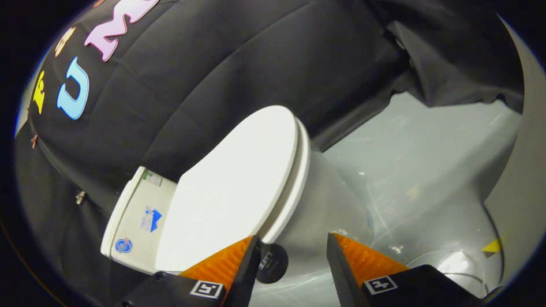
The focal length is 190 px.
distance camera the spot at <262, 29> 0.521 m
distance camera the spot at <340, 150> 0.886 m
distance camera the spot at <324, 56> 0.635 m
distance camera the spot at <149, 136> 0.672 m
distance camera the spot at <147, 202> 0.454 m
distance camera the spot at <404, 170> 0.562 m
